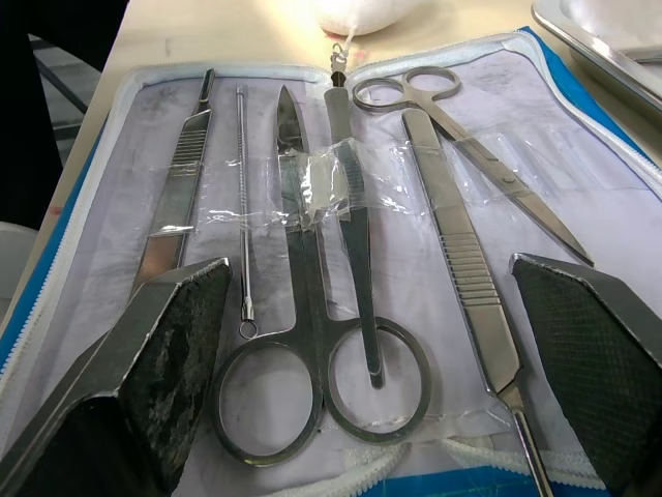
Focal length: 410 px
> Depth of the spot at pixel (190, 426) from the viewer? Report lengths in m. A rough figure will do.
Depth: 0.08 m.
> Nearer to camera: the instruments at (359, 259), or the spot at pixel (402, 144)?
The instruments at (359, 259) is nearer.
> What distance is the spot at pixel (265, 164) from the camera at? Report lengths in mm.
Approximately 121 mm.
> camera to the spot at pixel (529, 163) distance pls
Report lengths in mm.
118 mm or so.
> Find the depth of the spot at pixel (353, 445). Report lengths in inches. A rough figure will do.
About 3 in.
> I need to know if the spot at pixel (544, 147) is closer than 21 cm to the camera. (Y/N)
Y
